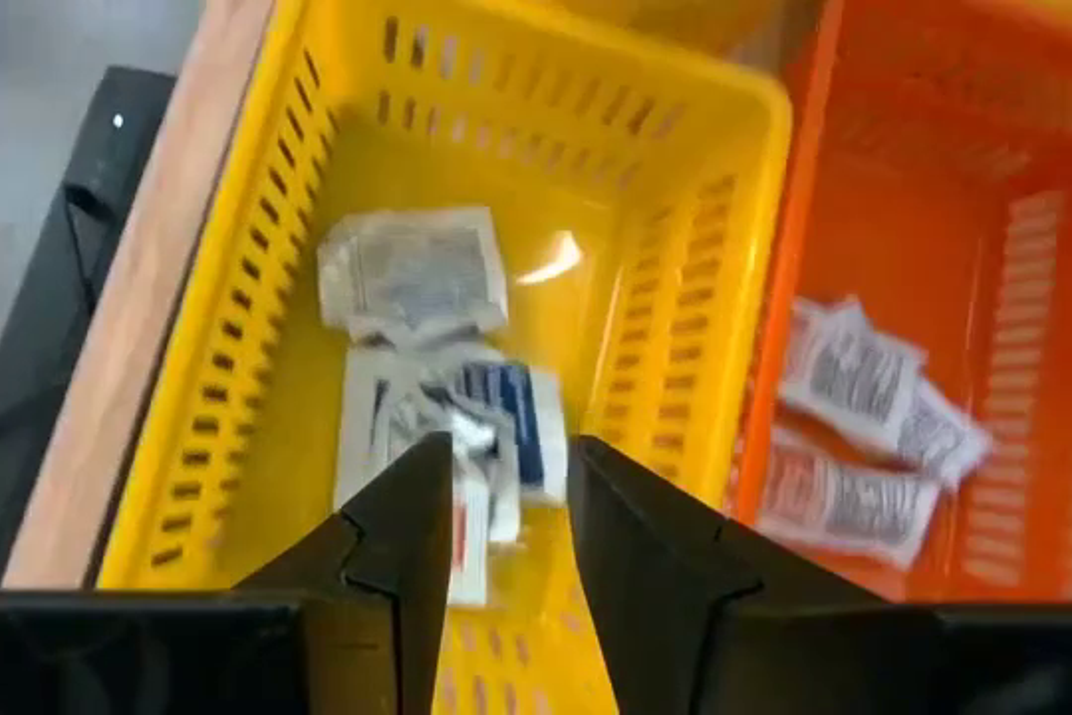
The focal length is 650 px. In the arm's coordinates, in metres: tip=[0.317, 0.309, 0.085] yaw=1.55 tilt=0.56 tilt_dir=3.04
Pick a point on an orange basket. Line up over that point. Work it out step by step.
Orange basket: pixel (936, 215)
Where the gripper would land: (485, 483)
Error right in the picture ~ 0.148 m
Error up in the picture ~ 0.084 m
Picture right, in the arm's axes = (cos(yaw), sin(yaw)) = (cos(1.55), sin(1.55)) = (0.021, 1.000)
Picture up, in the arm's axes = (-sin(yaw), cos(yaw)) = (-1.000, 0.021)
Move = error right * picture right + error up * picture up = 0.148 * (0.021, 1.000) + 0.084 * (-1.000, 0.021) = (-0.081, 0.150) m
New position = tip + move = (0.317, 0.309) + (-0.081, 0.150) = (0.236, 0.459) m
Length of the move = sqrt((-0.081)**2 + 0.150**2) = 0.170 m
Lined up before the move (within 0.02 m)? 0.170 >= 0.02, so no
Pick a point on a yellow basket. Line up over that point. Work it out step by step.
Yellow basket: pixel (433, 102)
Where the gripper would land: (485, 483)
Error right in the picture ~ -0.013 m
Error up in the picture ~ 0.100 m
Picture right, in the arm's axes = (cos(yaw), sin(yaw)) = (cos(1.55), sin(1.55)) = (0.021, 1.000)
Picture up, in the arm's axes = (-sin(yaw), cos(yaw)) = (-1.000, 0.021)
Move = error right * picture right + error up * picture up = -0.013 * (0.021, 1.000) + 0.100 * (-1.000, 0.021) = (-0.100, -0.011) m
New position = tip + move = (0.317, 0.309) + (-0.100, -0.011) = (0.217, 0.298) m
Length of the move = sqrt((-0.100)**2 + (-0.011)**2) = 0.101 m
Lined up before the move (within 0.02 m)? 0.101 >= 0.02, so no
